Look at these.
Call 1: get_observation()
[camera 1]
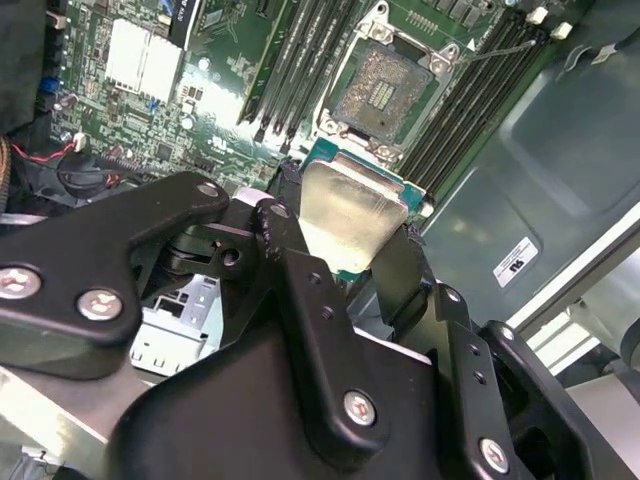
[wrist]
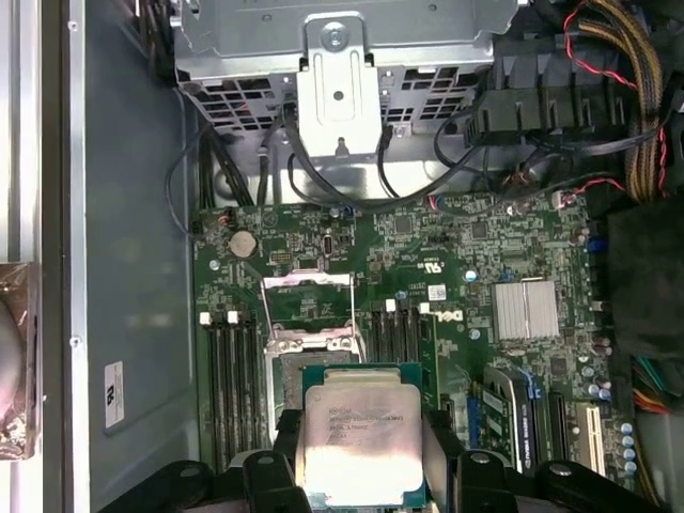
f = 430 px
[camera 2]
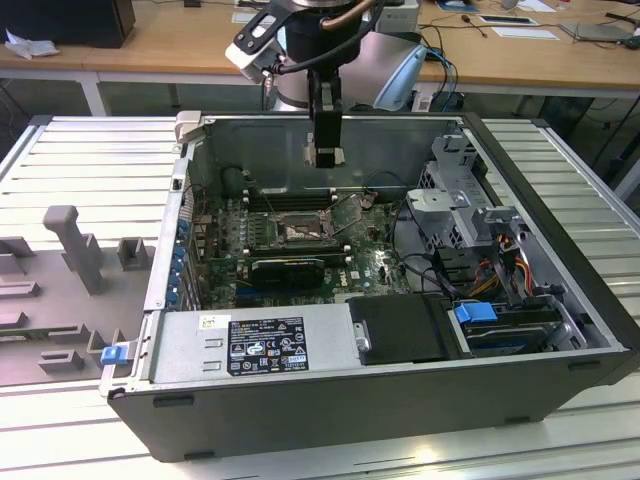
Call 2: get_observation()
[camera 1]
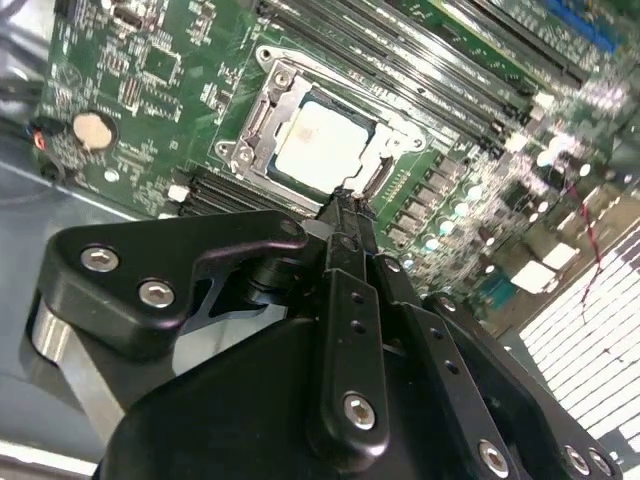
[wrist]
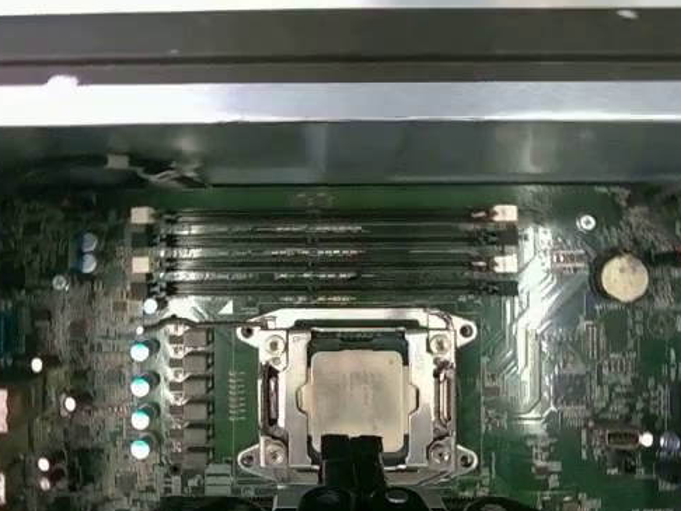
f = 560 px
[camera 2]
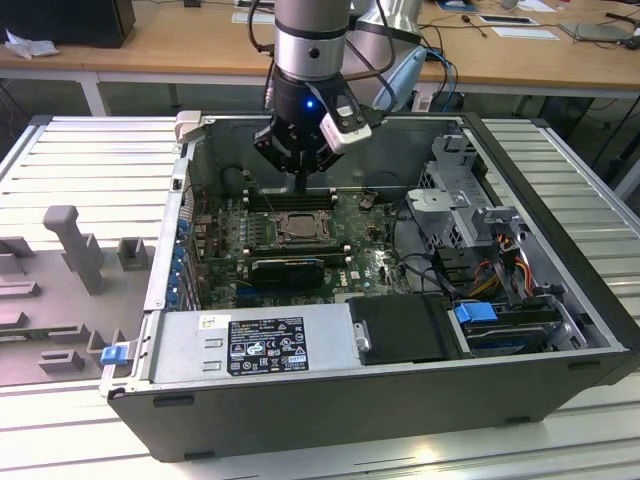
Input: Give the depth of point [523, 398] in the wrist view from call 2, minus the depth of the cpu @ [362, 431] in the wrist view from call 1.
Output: 9.3 cm
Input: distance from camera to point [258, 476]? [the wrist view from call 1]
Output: 10.1 cm
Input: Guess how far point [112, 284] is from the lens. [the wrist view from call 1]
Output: 21.3 cm
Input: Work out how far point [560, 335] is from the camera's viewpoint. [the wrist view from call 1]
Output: 31.8 cm
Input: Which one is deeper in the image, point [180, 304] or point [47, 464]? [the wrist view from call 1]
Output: point [180, 304]
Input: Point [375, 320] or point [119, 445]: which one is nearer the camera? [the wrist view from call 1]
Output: point [119, 445]
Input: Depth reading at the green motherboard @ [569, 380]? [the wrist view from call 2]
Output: 24.4 cm
